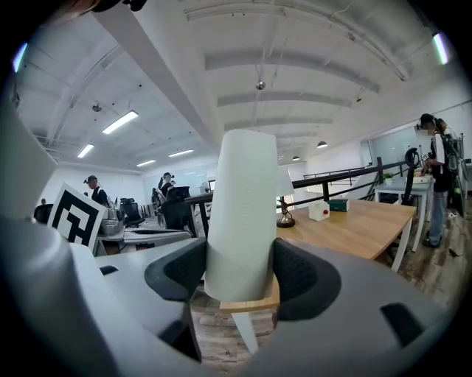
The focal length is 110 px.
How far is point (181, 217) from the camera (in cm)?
133.8
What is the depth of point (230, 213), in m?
0.09
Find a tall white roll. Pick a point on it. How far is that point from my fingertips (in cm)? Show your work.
Where the fingertips would meet: pixel (230, 238), depth ≈ 10.7 cm
Tall white roll: pixel (243, 213), depth ≈ 8.7 cm
Forward = object depth − fingertip depth = 8.7 − 10.7 = -2.0 cm
Right of the fingertips ≈ 1.2 cm
Down from the fingertips ≈ -3.1 cm
Total distance = √(forward² + right² + down²) = √((-2.0)² + 1.2² + (-3.1)²) = 3.9 cm
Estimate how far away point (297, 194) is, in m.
6.52
